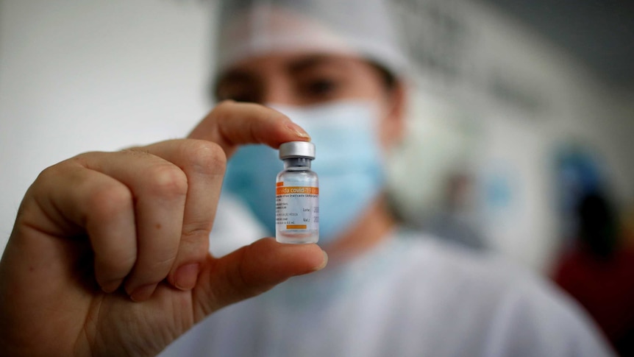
Guess how far the blue face mask is from the lens. (in millimetres) 381
